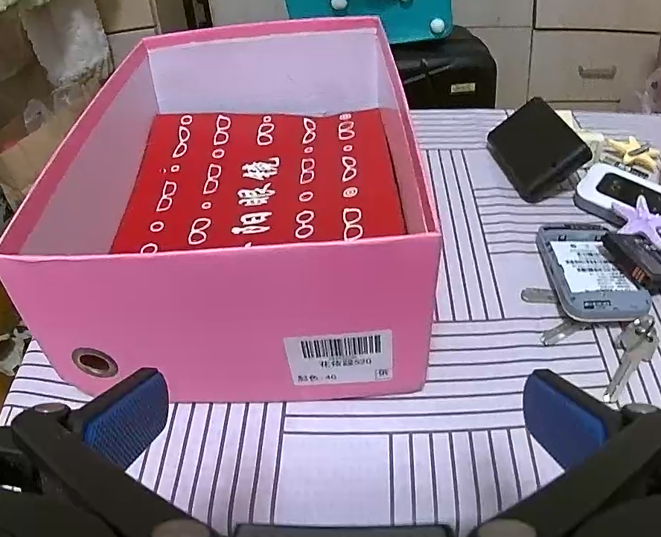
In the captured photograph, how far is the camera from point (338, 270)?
0.713 ft

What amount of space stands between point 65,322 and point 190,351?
0.203ft

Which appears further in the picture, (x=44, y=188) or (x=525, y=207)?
(x=525, y=207)

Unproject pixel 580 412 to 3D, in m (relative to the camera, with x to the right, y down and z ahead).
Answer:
(0.053, 0.031, 0.107)

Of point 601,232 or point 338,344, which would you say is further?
point 601,232

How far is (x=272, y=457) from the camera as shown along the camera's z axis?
0.869 feet

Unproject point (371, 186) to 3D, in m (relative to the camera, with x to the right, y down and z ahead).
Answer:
(0.028, -0.056, 0.375)

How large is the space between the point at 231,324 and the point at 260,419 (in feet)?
0.23

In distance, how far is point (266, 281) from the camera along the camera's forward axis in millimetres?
220

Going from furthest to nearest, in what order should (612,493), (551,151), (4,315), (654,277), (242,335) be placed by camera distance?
(4,315)
(551,151)
(654,277)
(242,335)
(612,493)

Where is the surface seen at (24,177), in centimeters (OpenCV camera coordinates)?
(-65.6, -18.9, 105.3)

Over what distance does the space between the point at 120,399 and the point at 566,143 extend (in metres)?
0.38

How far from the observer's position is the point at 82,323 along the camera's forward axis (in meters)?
0.24

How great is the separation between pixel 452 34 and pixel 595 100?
45.6 cm

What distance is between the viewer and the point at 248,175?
411 mm

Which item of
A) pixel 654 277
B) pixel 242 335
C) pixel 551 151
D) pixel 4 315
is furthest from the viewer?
pixel 4 315

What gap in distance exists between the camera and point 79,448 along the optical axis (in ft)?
0.26

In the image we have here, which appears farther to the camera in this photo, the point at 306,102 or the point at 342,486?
the point at 306,102

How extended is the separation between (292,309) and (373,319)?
3.6cm

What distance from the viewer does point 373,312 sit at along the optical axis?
236mm

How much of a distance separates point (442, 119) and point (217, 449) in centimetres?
37.5

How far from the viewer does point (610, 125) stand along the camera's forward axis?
491mm

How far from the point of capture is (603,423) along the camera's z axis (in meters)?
0.10
